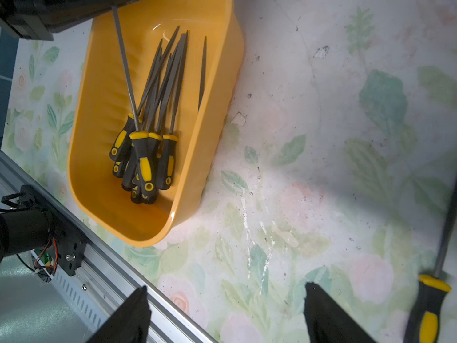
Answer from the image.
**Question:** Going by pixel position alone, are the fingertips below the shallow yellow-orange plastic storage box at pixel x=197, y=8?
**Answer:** Yes.

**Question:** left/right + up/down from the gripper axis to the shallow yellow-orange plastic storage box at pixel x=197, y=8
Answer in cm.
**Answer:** Left: 2.8 cm; up: 14.1 cm.

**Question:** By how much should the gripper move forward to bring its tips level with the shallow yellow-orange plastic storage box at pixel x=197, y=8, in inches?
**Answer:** Approx. 9.2 in.

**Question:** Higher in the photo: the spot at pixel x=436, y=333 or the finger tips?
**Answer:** The finger tips.

